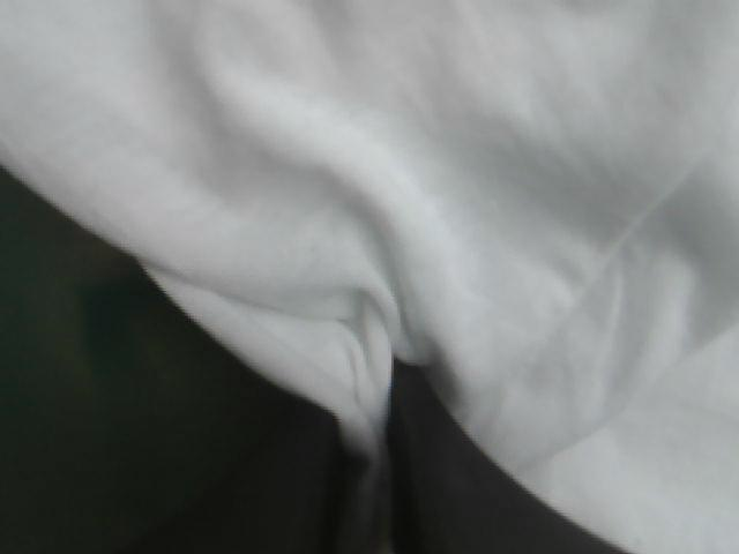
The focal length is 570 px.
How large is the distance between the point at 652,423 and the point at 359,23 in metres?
0.096

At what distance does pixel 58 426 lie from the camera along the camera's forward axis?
108mm

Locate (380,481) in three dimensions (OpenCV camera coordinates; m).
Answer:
(0.003, 0.043, 0.104)

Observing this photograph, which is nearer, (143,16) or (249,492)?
(249,492)

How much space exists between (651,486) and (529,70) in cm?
8.7

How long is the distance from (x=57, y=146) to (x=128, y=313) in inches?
1.22

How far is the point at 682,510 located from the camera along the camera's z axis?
0.118 m

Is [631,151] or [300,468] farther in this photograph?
[631,151]

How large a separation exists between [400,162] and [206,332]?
47mm

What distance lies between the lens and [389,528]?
0.106 meters

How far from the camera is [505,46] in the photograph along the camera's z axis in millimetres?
98

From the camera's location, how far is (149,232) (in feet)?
0.319

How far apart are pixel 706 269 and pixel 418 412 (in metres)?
0.062

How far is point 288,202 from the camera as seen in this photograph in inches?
3.92

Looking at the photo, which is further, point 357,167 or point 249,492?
point 357,167

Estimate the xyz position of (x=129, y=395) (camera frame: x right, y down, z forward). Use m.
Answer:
(-0.044, 0.027, 0.108)

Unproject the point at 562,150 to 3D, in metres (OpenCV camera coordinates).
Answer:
(0.035, -0.017, 0.101)

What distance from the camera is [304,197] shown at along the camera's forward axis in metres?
0.099

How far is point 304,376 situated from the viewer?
0.104m

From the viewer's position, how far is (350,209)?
100mm

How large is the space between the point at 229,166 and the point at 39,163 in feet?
0.099
